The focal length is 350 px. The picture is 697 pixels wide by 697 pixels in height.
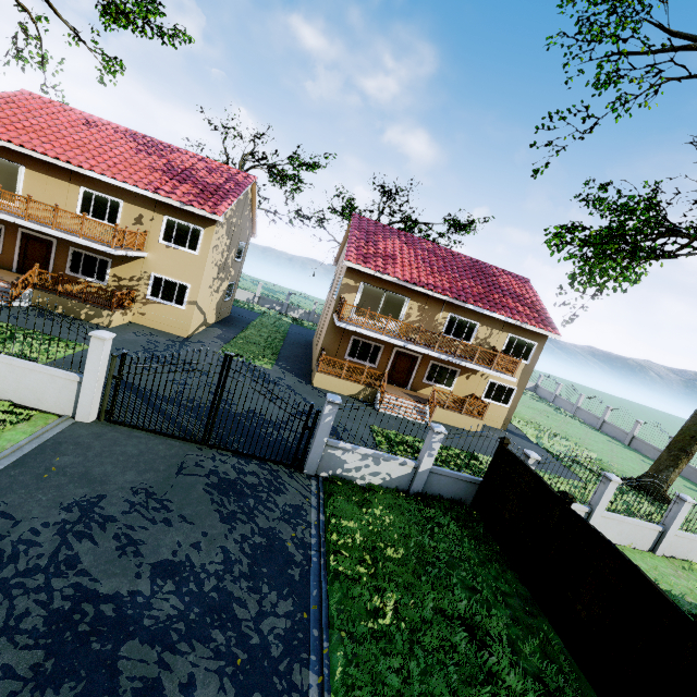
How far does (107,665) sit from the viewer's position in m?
4.64

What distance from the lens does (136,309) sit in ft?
61.2

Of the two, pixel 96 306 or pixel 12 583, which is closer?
pixel 12 583

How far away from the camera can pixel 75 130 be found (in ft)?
60.7

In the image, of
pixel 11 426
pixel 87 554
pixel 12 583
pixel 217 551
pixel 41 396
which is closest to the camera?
pixel 12 583

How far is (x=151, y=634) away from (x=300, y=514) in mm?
3911

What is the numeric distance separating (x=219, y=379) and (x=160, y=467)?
2582mm

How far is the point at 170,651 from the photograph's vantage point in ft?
16.5

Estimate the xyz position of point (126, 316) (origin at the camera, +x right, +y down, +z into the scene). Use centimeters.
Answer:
(-1155, -167, 1816)

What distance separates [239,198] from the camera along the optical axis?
20.9m

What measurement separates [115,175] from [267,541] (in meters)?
18.0

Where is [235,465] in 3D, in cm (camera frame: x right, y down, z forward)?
(-313, 325, 969)

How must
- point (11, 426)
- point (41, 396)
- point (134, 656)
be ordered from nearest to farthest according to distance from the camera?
point (134, 656) → point (11, 426) → point (41, 396)

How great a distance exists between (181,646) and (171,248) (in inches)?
689

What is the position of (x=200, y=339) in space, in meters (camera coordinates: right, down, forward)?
(-8.40, -0.53, 19.83)

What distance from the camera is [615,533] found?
1225cm

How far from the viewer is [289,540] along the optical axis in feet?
25.4

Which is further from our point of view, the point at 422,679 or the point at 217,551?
the point at 217,551

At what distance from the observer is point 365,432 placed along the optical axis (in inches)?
584

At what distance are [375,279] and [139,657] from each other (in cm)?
1732

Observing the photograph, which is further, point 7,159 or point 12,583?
point 7,159

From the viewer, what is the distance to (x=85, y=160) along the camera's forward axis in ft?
55.5

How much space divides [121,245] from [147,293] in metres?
3.24
